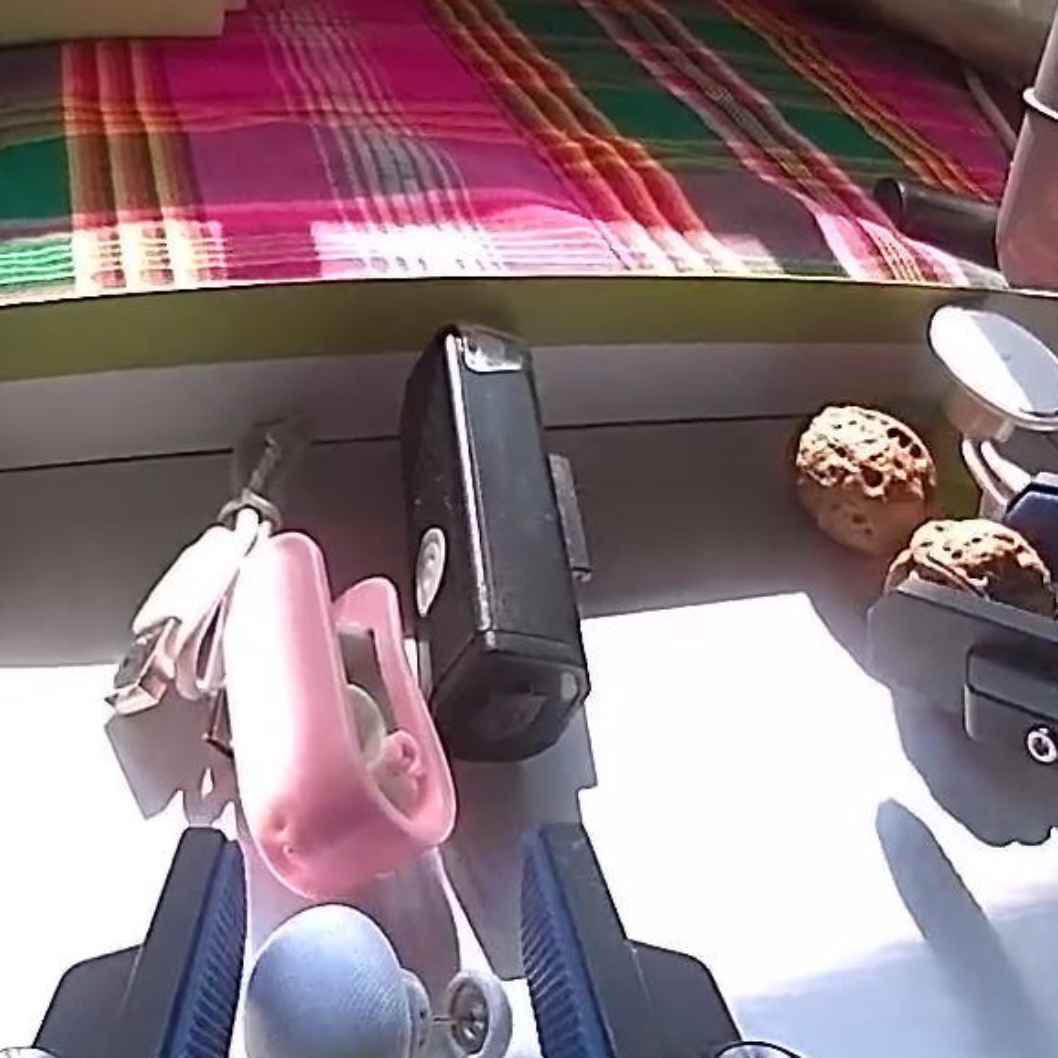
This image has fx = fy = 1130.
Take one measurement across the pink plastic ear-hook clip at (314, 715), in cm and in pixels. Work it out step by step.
Actual span ≈ 2.6 cm
Edges: (229, 727), (423, 700)
Span in pixels = √((423 − 229)² + (727 − 700)²) = 196 px
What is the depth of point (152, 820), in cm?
14.8
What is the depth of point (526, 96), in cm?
32.1
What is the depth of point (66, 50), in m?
0.306
